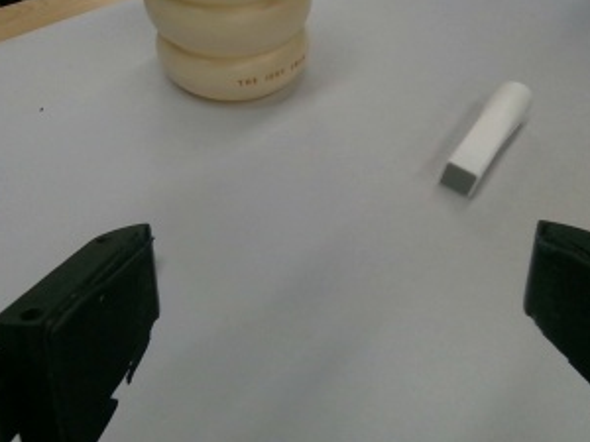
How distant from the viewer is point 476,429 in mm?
170

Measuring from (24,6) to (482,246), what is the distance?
1.442 ft

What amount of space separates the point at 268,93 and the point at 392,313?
0.530ft

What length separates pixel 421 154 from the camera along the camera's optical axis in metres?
0.262

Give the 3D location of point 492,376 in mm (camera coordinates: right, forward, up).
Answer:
(85, 183, -67)

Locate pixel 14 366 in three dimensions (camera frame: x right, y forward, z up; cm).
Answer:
(-4.0, 6.1, -2.1)

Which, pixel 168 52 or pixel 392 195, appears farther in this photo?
pixel 168 52

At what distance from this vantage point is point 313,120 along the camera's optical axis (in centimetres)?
27.7

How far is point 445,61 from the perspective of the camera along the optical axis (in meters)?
0.321

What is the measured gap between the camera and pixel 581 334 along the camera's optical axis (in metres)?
0.077

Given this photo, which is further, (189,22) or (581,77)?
(581,77)

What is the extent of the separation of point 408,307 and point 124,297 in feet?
0.495

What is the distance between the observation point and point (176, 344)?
187 mm

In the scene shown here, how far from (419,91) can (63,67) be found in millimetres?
253

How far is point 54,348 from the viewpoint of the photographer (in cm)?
6.1

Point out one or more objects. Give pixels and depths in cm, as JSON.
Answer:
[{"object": "cylinder", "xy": [488, 138], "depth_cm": 24.2}, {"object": "pot", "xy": [227, 36], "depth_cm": 23.8}]

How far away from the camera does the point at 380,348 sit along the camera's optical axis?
0.189m

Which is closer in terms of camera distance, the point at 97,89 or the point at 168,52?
the point at 168,52
